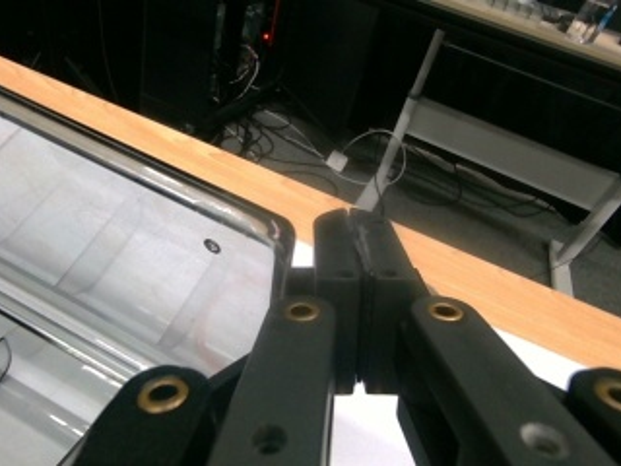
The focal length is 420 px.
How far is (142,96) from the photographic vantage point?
138.5 centimetres

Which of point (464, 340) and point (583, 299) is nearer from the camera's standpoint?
point (464, 340)

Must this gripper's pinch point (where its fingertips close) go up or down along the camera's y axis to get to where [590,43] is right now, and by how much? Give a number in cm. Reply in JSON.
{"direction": "up", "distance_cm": 42.4}

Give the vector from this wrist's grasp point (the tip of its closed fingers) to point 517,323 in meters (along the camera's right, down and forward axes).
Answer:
(0.150, 0.063, 0.211)

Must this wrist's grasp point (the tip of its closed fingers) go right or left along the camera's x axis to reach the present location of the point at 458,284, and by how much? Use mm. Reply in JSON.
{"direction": "right", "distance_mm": 111}

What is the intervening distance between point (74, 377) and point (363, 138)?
65.62 inches

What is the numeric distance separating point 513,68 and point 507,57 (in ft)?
0.139

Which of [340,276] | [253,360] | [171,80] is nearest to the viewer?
[253,360]

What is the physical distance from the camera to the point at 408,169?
185.4 cm

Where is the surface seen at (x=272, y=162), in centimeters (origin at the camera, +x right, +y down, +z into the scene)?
(-14.8, -27.7, 165.6)

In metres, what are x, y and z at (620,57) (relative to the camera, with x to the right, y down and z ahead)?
(0.635, -0.360, 0.854)

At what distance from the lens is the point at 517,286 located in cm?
35.7

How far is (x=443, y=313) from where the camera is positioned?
0.074 meters

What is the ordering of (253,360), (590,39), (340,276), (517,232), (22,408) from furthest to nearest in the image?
(517,232) → (590,39) → (22,408) → (340,276) → (253,360)

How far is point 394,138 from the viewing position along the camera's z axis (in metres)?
1.533

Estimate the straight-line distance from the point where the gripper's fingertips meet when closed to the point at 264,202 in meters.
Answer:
0.263

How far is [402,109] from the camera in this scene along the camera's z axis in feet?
4.894

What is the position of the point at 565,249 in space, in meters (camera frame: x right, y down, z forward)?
(0.917, 0.060, 1.501)

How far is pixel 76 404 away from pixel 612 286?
1.841m

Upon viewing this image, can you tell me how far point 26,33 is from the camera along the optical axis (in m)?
1.102

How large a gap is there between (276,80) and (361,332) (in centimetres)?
198.2

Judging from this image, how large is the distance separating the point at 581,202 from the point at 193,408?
172.0 centimetres

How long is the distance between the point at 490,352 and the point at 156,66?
1.496 m

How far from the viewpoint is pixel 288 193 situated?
386 mm

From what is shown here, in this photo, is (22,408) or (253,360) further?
(22,408)

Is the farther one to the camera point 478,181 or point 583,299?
point 478,181

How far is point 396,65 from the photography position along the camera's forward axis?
1452 mm
